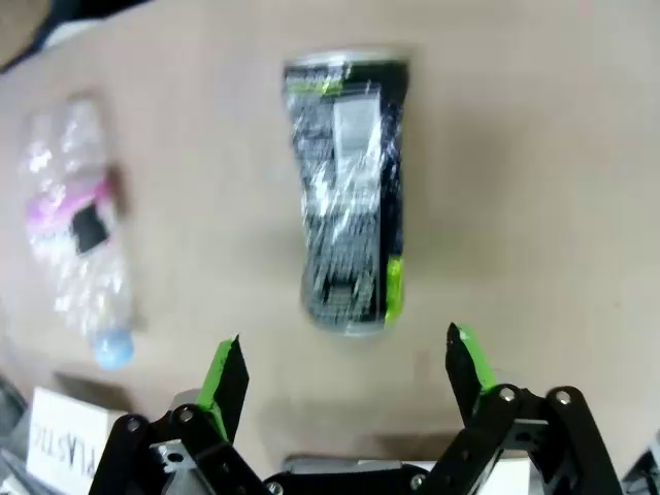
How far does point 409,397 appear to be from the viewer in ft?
0.73

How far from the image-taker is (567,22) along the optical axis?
127 mm

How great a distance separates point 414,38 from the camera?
5.67 inches

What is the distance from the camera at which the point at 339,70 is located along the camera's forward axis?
0.12m

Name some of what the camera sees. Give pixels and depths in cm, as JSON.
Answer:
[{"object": "black can", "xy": [348, 190], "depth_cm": 13.8}]

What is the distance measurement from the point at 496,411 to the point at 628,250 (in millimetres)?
151

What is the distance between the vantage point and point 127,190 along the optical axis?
0.19m

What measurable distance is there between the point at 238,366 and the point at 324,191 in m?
0.07

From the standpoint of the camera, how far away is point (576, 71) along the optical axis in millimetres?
136

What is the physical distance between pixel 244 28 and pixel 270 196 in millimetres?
85

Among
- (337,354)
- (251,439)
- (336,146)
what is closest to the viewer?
(336,146)

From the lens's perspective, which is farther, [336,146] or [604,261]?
[604,261]

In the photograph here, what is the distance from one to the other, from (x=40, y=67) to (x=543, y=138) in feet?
0.96

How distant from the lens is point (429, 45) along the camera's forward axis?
5.68 inches

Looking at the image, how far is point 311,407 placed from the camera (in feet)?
0.78

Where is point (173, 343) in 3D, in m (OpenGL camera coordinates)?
(-0.109, -0.060, -0.232)

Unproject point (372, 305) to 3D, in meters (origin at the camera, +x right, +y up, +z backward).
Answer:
(0.016, -0.021, -0.154)

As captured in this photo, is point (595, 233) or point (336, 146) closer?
point (336, 146)
